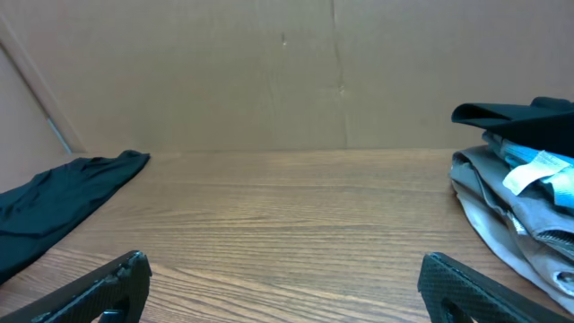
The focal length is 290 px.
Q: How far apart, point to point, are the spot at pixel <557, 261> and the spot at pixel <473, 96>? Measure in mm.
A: 351
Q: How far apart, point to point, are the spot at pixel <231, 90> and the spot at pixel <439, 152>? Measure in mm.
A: 445
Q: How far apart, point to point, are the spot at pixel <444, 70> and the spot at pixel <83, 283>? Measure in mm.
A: 575
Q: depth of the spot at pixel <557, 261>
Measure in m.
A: 0.238
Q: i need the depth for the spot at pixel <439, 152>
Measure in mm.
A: 552
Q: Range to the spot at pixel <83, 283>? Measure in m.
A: 0.068
